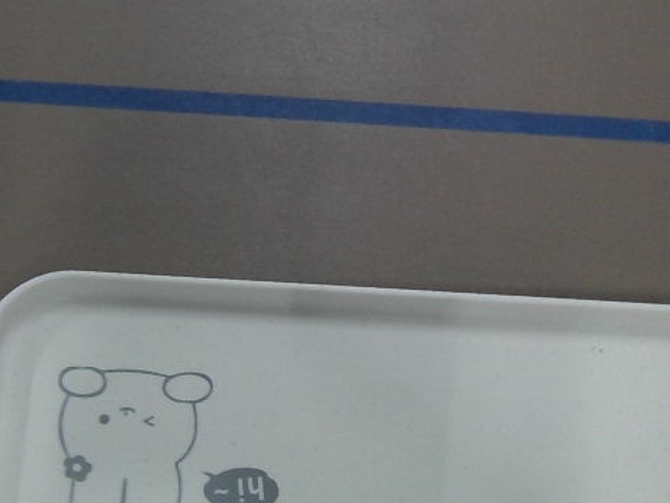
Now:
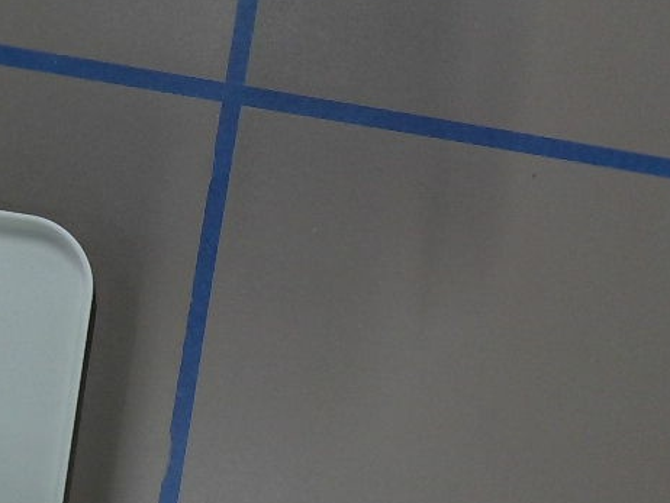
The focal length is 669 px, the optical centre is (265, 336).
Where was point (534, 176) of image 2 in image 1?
out of view
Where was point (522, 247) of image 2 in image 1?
out of view
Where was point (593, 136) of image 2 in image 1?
out of view
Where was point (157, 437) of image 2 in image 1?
out of view
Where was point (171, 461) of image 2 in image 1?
out of view
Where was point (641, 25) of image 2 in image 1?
out of view
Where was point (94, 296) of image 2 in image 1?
out of view
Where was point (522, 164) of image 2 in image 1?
out of view
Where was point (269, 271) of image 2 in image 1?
out of view
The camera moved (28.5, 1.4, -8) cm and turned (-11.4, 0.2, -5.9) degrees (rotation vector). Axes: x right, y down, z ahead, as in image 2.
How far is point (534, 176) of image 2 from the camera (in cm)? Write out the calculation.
In image 1: out of view, so can't triangulate
Depth by eye ≈ 35.6 cm
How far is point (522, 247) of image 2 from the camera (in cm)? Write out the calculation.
In image 1: out of view, so can't triangulate
Depth by eye ≈ 35.8 cm
